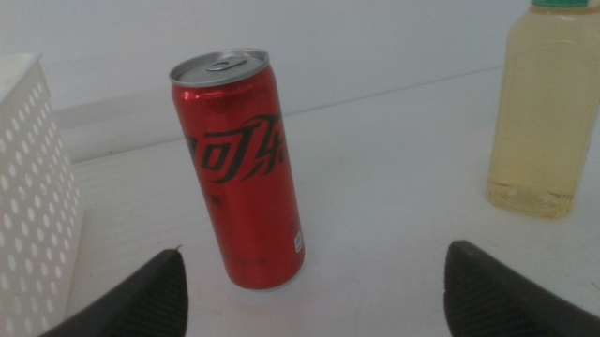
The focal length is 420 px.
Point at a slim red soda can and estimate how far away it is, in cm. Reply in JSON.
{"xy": [240, 168], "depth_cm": 21.9}
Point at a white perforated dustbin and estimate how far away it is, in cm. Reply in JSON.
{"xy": [34, 215], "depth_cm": 26.7}
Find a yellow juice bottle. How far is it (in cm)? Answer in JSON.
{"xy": [547, 107], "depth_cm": 27.2}
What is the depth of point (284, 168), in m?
0.241
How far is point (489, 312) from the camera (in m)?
0.092
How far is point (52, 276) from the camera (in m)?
0.279
